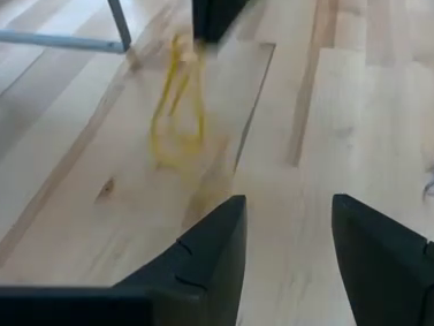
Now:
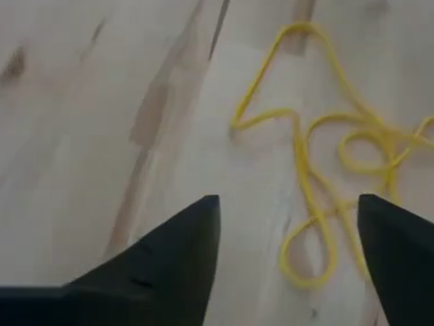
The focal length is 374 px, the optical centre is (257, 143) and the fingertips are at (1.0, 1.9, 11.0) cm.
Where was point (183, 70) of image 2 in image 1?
[216, 181]
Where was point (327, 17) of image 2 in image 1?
[313, 141]
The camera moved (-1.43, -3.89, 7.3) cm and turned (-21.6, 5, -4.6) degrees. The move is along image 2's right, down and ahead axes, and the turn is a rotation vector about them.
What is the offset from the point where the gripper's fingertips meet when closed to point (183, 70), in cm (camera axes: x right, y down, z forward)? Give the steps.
Same point in image 1: (216, 181)
Lens distortion: small
Without the rotation = (216, 181) rotated by (21.6, -5, 4.6) degrees = (183, 32)
Parallax in y = 32 - 70 = -38 px
Pixels from centre = 32 - 143 = -111 px
Depth = (focal length * move down - pixels from centre * move ahead) / parallax = (374 * (-3.89) - (-111) * 7.3) / (-38) = (-1454.86 - (-810.3)) / (-38) = -644.56 / (-38) = 17.0 cm
Right of the camera = (x - centre x) * depth / focal length = (183 - 257) * 17.0 / 374 = -3.4 cm
Down from the camera = (y - centre y) * depth / focal length = (70 - 143) * 17.0 / 374 = -3.3 cm
Offset = (right, down, depth) - fingertips = (-3.4, -3.3, 17.0) - (1.0, 1.9, 11.0) = (-4.4, -5.2, 6.0) cm
Between the fingers? no
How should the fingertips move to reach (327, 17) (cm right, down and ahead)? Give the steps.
Same point in image 1: (313, 141)
Lens distortion: small
Without the rotation = (313, 141) rotated by (21.6, -5, 4.6) degrees = (289, -3)
Parallax in x = 289 - 327 = -38 px
Pixels from centre = 289 - 257 = 32 px
Depth = (focal length * move right - pixels from centre * move ahead) / parallax = (374 * (-1.43) - 32 * 7.3) / (-38) = (-534.82 - 233.6) / (-38) = -768.42 / (-38) = 20.2 cm
Right of the camera = (x - centre x) * depth / focal length = (327 - 257) * 20.2 / 374 = 3.8 cm
Down from the camera = (y - centre y) * depth / focal length = (17 - 143) * 20.2 / 374 = -6.8 cm
Offset = (right, down, depth) - fingertips = (3.8, -6.8, 20.2) - (1.0, 1.9, 11.0) = (2.8, -8.7, 9.2) cm
Between the fingers? no
